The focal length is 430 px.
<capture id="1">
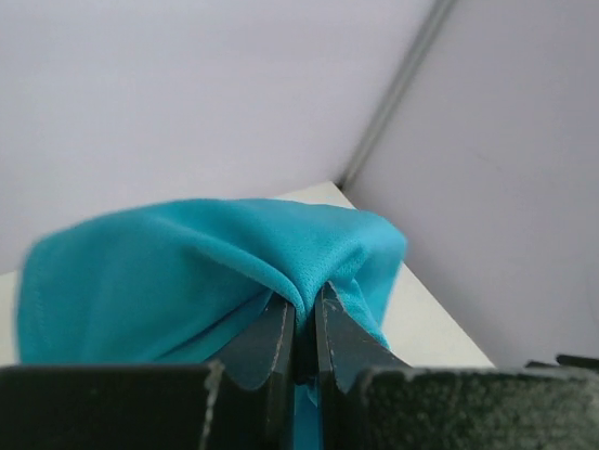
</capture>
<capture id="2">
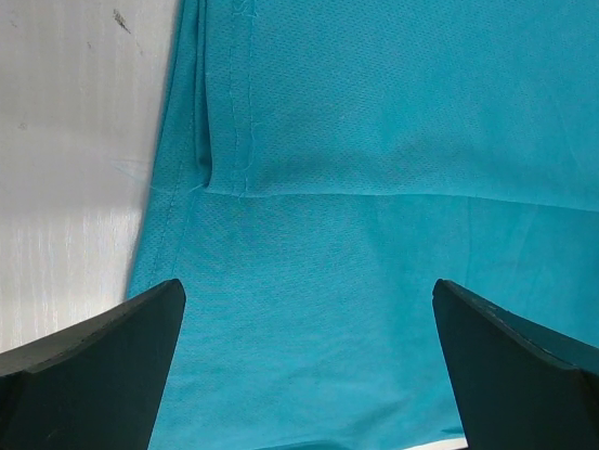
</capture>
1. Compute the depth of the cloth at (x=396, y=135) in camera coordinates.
20.0 cm
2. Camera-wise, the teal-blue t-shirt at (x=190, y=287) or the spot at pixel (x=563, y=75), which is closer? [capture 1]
The teal-blue t-shirt at (x=190, y=287)
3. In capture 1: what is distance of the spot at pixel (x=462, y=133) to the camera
85.5 cm
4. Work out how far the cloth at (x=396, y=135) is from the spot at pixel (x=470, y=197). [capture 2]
6.7 cm
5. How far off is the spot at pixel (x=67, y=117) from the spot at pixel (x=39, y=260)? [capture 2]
6.0 cm
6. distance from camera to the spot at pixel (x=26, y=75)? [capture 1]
45.4 cm
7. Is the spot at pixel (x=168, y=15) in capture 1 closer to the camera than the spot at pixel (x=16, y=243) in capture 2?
No
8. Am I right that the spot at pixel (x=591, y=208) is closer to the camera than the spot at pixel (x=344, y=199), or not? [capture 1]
Yes
